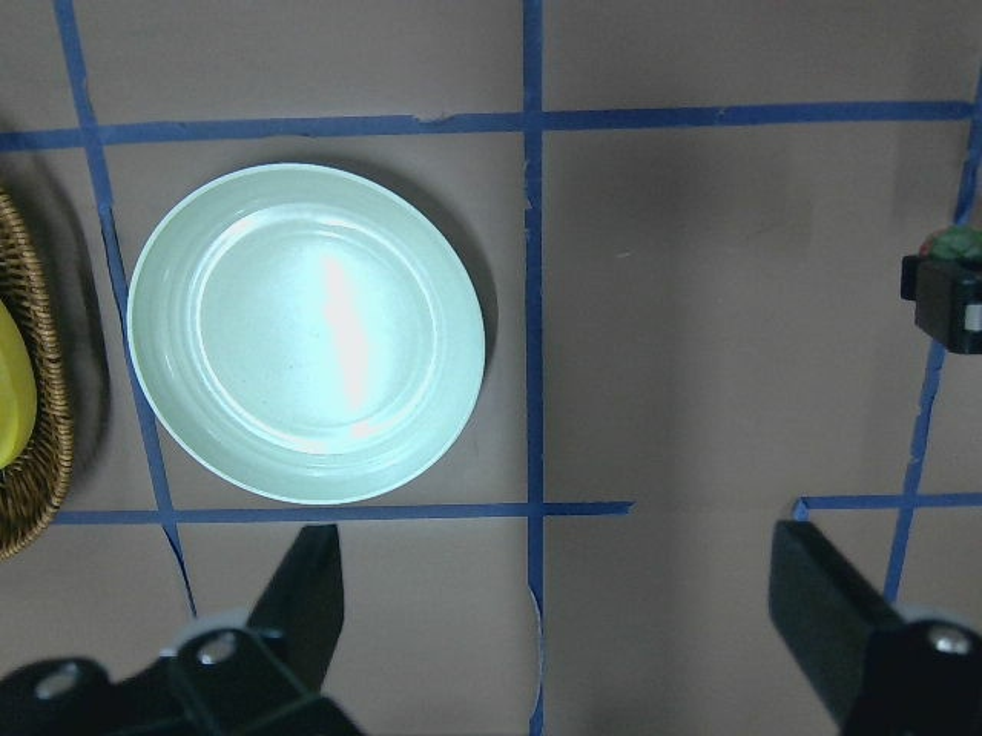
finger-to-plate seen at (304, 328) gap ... 28.9 cm
